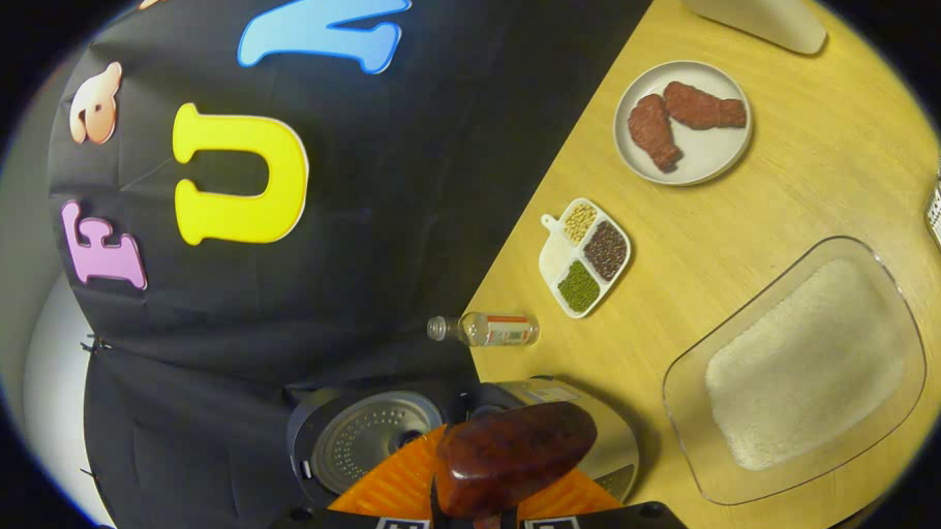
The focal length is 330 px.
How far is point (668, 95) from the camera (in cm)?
31.0
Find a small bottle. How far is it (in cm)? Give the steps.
Position in the image: (483, 330)
Endpoints: (427, 329), (538, 329)
Apparent span = 538 - 427 = 111 px
Physical span: about 19.4 cm
Depth = focal length * physical span / apparent span = 330 * 19.4 / 111 = 57.7 cm
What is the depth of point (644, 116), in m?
0.356
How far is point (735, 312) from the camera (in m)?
0.264
